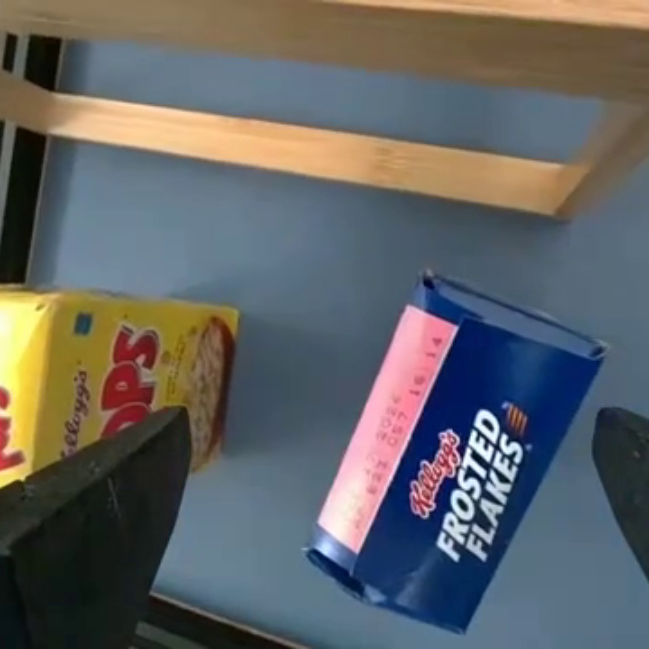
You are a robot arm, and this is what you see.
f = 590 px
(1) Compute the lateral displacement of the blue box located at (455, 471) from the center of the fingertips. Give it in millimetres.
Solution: 13 mm right
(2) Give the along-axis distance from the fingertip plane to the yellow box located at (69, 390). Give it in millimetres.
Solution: 50 mm
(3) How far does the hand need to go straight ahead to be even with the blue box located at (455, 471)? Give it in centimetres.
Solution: 0.5 cm
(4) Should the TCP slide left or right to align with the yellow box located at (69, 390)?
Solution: Left
